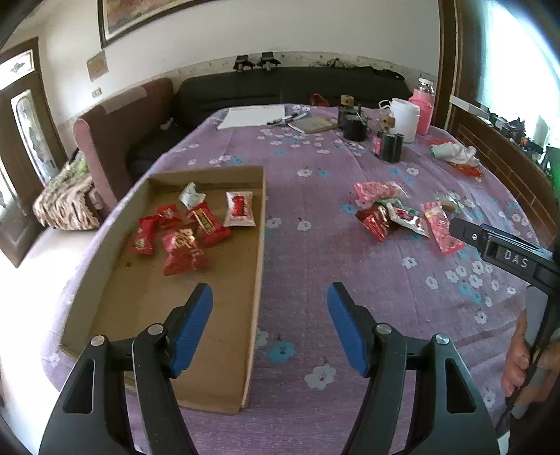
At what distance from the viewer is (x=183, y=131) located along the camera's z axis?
136.7cm

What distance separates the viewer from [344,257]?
23.1cm

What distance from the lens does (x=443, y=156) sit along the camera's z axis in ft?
1.18

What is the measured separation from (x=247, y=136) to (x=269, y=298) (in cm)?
41.2

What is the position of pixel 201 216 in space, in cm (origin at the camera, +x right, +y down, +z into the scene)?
(-8.5, -1.7, 26.1)

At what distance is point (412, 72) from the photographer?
1.12m

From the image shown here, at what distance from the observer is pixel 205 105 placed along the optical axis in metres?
1.35

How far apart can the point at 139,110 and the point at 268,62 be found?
96.4 cm

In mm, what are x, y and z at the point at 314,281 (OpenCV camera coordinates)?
(46, 53, 212)

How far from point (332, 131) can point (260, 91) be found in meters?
1.09

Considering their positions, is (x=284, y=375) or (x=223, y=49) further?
(x=223, y=49)

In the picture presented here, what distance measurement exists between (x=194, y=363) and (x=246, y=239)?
5.90 inches

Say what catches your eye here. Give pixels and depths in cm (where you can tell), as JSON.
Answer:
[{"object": "shallow cardboard tray", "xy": [259, 245]}, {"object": "sofa", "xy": [280, 89], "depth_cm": 126.7}]

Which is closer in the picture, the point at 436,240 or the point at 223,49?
the point at 436,240

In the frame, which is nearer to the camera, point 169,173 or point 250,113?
point 169,173

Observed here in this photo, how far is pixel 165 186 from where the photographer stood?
32.6 centimetres

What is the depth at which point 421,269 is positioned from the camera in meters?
0.21

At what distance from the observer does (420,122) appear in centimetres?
47.2
